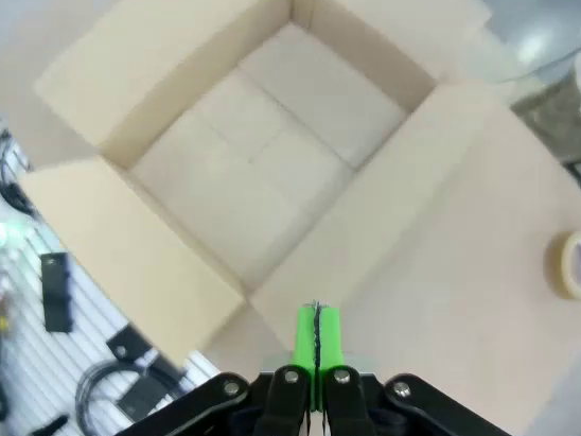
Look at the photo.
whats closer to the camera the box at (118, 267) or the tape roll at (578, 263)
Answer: Pretty sure it's the box.
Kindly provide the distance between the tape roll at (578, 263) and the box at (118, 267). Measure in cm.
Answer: Roughly 65.4 cm in a straight line.
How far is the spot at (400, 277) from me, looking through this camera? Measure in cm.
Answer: It's about 50.6 cm away.
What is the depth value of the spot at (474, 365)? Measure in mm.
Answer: The camera is 490 mm from the spot at (474, 365).
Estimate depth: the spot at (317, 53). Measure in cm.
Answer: Approximately 55.4 cm.
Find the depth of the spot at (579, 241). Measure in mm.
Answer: Approximately 473 mm.
